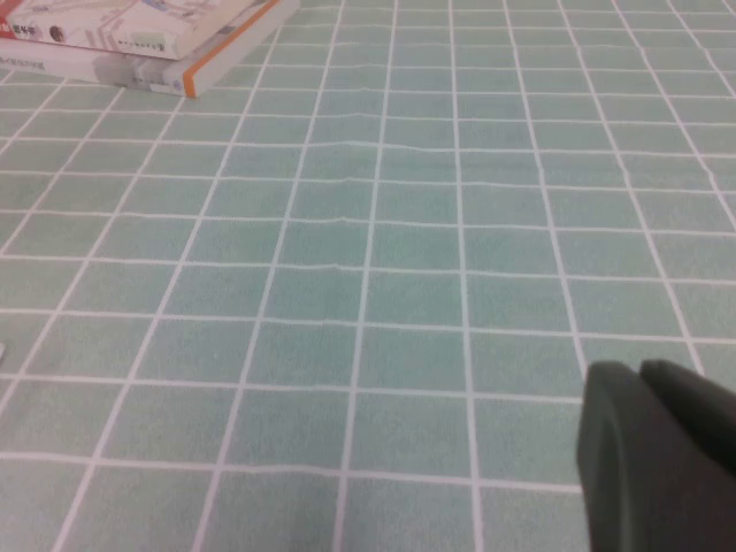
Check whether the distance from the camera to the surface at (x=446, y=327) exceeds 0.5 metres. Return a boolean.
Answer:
false
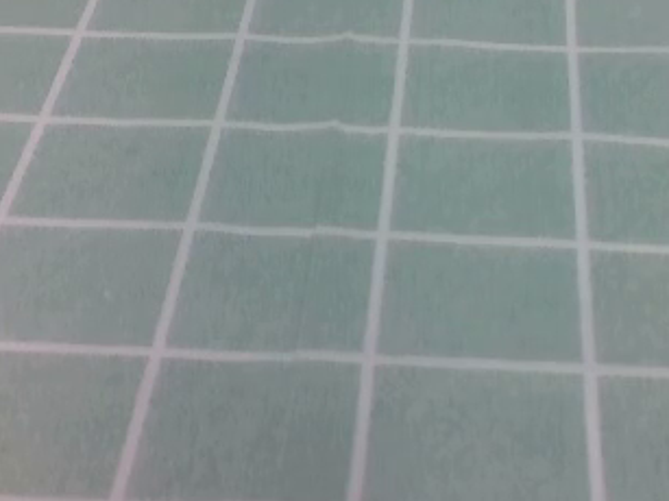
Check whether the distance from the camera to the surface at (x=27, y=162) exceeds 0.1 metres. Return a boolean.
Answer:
true
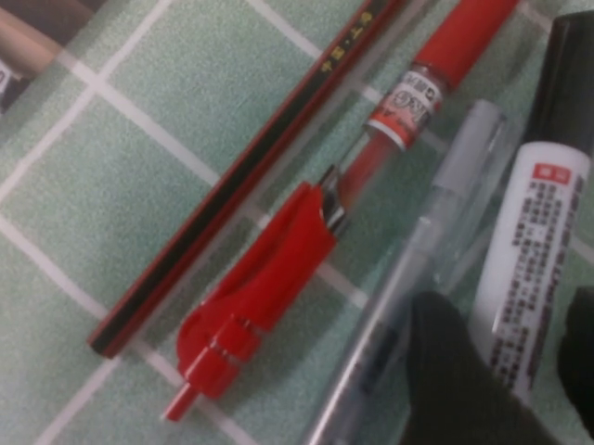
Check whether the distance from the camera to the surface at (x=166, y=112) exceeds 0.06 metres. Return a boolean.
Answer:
true
